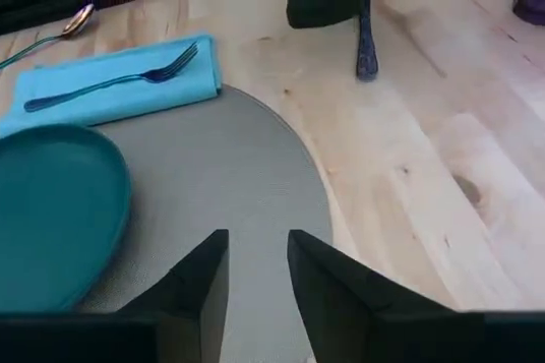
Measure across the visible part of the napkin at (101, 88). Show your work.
Real span ≈ 24.0 cm
Opposite edges: (10, 108), (217, 64)
Span in the image = sqrt((217 - 10)^2 + (108 - 64)^2) = 212 px
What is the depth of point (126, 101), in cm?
33.5
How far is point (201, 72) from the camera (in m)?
0.343
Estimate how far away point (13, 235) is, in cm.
27.0
